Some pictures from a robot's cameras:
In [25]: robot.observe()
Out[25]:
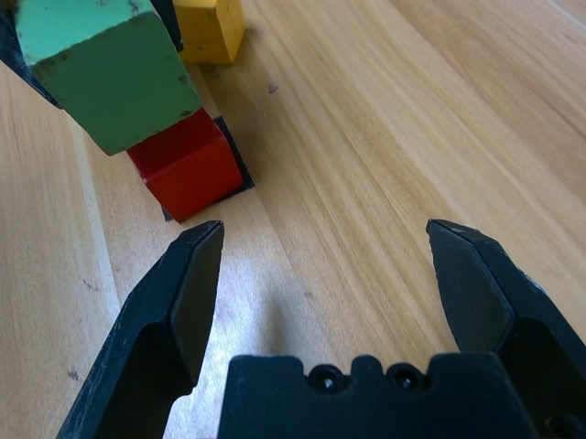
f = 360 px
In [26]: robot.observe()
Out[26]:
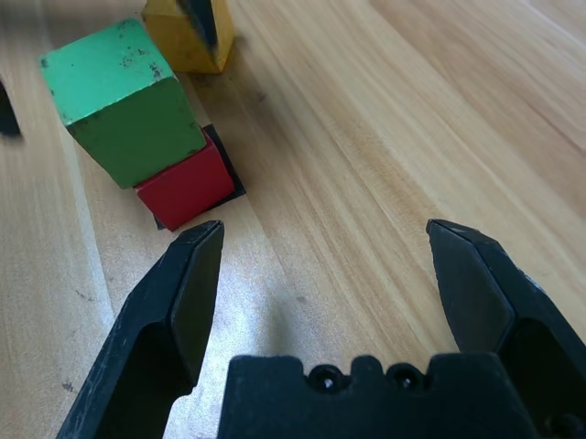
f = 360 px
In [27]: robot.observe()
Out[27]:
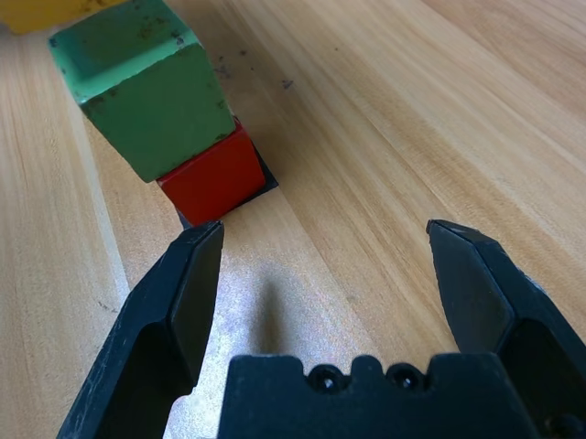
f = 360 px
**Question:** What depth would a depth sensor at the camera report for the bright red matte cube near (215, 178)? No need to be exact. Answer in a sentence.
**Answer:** From the lens, the bright red matte cube near (215, 178) is about 15 centimeters away.

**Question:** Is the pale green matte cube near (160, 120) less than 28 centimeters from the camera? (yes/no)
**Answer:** Yes.

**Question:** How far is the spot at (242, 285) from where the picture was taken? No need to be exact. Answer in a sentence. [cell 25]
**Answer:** Looking through the camera, the spot at (242, 285) is about 17 centimeters away.

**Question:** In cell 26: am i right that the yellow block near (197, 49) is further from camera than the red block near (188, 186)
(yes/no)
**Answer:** Yes.

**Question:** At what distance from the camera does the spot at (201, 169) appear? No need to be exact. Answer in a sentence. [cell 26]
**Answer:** Measured from the camera, the spot at (201, 169) is 17 centimeters away.

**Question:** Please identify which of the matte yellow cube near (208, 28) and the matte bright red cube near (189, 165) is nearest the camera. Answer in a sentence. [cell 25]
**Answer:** Comparing the matte yellow cube near (208, 28) and the matte bright red cube near (189, 165), the smaller distance from the camera belongs to the matte bright red cube.

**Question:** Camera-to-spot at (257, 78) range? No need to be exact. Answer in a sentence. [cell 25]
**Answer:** The spot at (257, 78) is at a depth of 23 centimeters.

